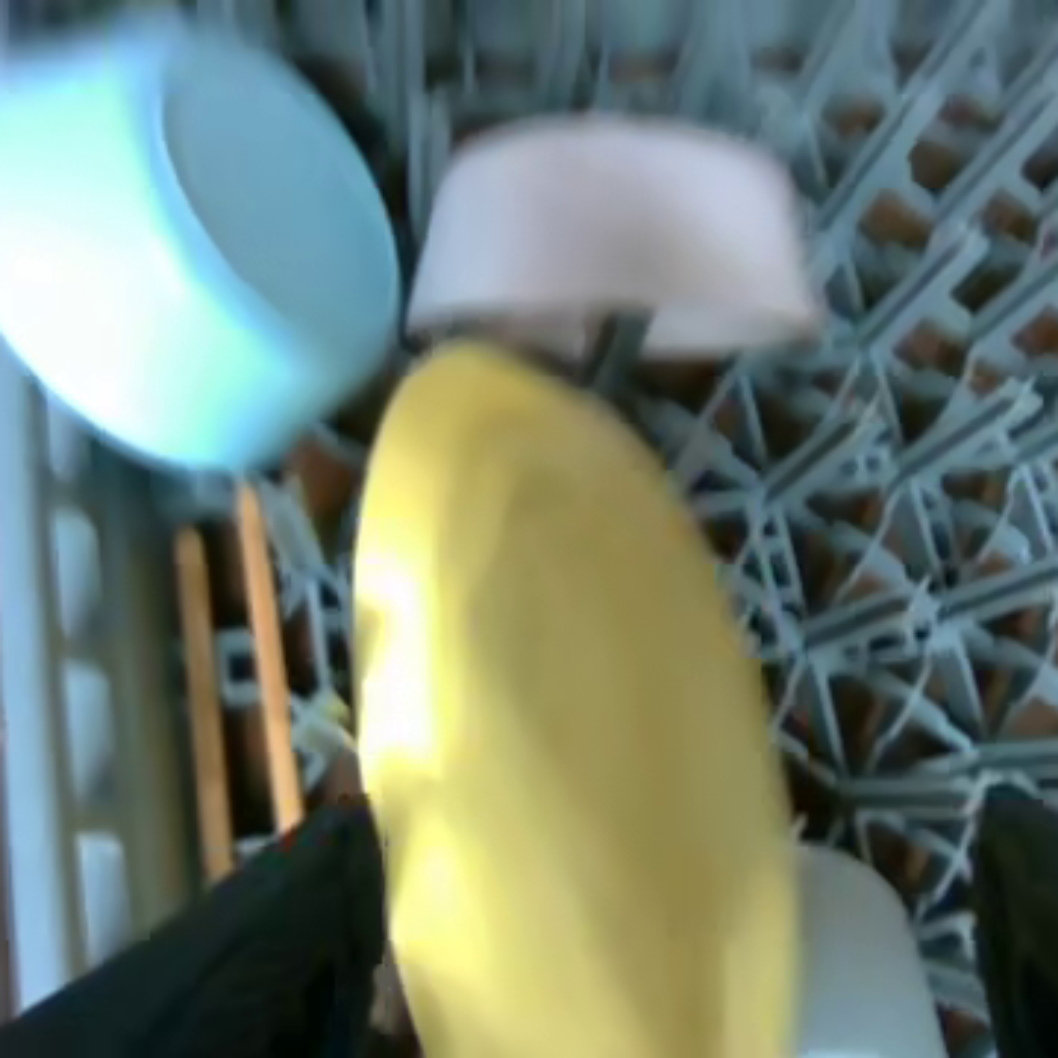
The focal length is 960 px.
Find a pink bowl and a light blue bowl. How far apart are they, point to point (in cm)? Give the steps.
Pink bowl: pixel (612, 236), depth ≈ 25.7 cm
Light blue bowl: pixel (171, 236), depth ≈ 21.1 cm
Offset in the image plane ≈ 9.7 cm
Depth offset = 25.7 - 21.1 = 4.6 cm
Total distance = sqrt(offset in the image plane^2 + depth offset^2) = sqrt(9.7^2 + 4.6^2) = 10.7 cm
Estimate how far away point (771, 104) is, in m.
0.387
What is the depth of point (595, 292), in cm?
25.2
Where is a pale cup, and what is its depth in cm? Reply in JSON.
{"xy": [859, 956], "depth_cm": 24.4}
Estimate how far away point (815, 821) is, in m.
0.321
